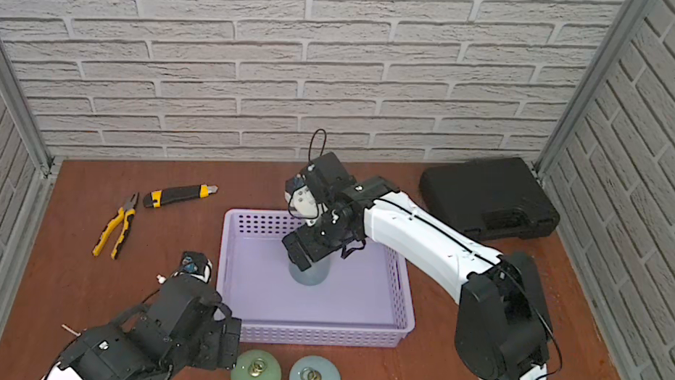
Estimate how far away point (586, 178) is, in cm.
111.9
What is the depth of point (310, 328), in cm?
89.4
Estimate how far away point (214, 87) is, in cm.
111.3
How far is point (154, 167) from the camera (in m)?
1.22
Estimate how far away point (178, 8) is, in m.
0.97
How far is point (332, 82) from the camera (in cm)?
110.5
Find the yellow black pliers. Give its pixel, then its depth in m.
(124, 216), 1.106 m
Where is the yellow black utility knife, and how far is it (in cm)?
(151, 199), 113.9 cm
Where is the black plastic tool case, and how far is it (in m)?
(499, 198), 1.100 m
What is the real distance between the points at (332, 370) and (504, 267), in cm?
34.5
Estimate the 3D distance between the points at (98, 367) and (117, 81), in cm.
74.3
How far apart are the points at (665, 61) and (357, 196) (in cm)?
63.0
